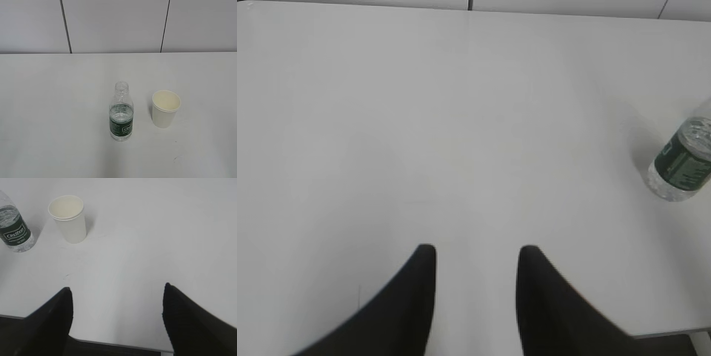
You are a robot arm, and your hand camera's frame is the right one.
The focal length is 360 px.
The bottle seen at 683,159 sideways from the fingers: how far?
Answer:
22.0 centimetres to the right
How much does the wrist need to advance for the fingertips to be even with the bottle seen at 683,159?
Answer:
27.0 centimetres
